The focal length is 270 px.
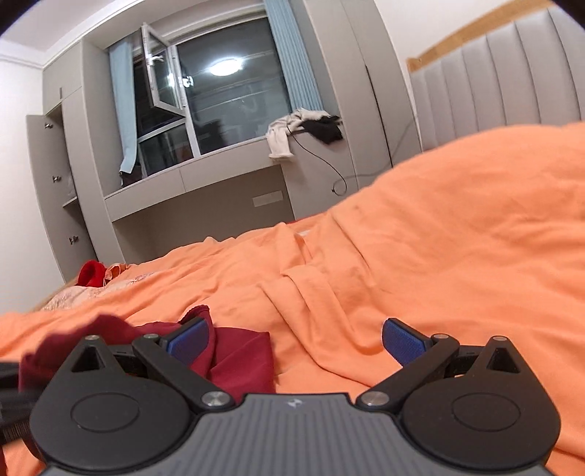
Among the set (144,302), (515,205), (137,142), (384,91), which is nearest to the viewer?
(515,205)

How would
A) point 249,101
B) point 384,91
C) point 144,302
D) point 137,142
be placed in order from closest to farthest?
point 144,302, point 384,91, point 137,142, point 249,101

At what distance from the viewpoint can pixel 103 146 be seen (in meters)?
1.702

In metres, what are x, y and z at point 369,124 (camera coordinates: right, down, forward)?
(0.483, -0.879, 1.640)

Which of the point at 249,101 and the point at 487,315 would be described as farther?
the point at 249,101

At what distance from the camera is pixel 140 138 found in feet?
6.961

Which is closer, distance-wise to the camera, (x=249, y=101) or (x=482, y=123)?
(x=482, y=123)

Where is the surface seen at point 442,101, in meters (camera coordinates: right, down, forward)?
(0.640, -0.678, 0.939)

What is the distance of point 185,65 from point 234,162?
1.534 metres

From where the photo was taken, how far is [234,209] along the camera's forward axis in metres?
2.308

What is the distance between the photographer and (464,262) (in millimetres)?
280

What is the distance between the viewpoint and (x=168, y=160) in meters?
2.355

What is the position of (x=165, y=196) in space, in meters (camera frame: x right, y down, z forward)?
(-0.924, -0.415, 1.725)

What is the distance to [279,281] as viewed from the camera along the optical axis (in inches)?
15.68

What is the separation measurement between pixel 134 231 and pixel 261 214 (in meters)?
1.142

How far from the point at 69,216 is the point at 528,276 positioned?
2.752 metres

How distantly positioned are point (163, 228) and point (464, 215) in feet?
8.152

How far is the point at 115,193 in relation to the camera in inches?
66.44

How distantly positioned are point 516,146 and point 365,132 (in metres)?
1.543

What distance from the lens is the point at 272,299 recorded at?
0.357 m

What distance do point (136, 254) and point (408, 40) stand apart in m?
2.606

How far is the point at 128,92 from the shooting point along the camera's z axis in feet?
5.880

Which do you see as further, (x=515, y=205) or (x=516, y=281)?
(x=515, y=205)
